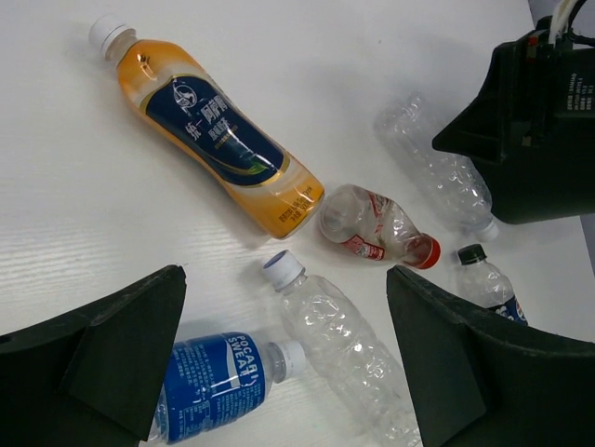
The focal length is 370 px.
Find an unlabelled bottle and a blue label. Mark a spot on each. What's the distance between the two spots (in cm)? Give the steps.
Unlabelled bottle: pixel (346, 353), depth ≈ 31.2 cm
Blue label: pixel (214, 384), depth ≈ 24.1 cm
Difference across the image ≈ 9.7 cm
Depth difference = 31.2 - 24.1 = 7.1 cm
Straight-line distance = √(difference across the image² + depth difference²) = √(9.7² + 7.1²) = 12.0 cm
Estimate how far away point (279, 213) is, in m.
0.299
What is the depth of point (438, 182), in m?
0.467
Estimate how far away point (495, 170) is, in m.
0.503
